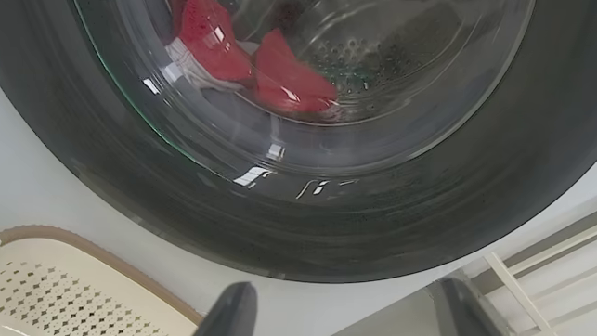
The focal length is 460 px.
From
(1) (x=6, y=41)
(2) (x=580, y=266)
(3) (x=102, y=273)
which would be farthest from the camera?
(2) (x=580, y=266)

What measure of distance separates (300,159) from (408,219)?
113 millimetres

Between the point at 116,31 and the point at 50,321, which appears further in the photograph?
the point at 50,321

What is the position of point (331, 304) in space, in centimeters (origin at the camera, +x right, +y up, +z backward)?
(3.9, -15.6, -50.0)

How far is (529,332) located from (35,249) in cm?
181.5

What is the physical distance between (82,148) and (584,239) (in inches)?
65.44

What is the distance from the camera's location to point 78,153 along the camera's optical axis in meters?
0.384

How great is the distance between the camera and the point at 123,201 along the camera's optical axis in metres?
0.400

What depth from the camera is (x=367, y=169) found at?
0.393 metres

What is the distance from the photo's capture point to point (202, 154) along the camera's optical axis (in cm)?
40.1

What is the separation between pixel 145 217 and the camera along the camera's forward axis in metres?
0.403

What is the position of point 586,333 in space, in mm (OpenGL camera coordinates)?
(1186, -678, -1689)

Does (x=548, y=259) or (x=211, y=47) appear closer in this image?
(x=211, y=47)

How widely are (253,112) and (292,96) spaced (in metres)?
0.041

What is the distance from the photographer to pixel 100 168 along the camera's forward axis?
389mm

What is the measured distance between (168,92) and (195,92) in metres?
0.032

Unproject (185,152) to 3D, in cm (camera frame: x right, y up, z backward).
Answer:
(-9.3, 1.1, -39.5)

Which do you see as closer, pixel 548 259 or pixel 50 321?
pixel 50 321

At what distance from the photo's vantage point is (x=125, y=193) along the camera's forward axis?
0.395 metres

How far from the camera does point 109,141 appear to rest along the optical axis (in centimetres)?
38.2

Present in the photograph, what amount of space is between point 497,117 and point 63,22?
12.71 inches

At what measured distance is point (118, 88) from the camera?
1.222 ft

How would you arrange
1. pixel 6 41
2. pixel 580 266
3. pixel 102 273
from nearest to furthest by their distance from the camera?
1. pixel 6 41
2. pixel 102 273
3. pixel 580 266
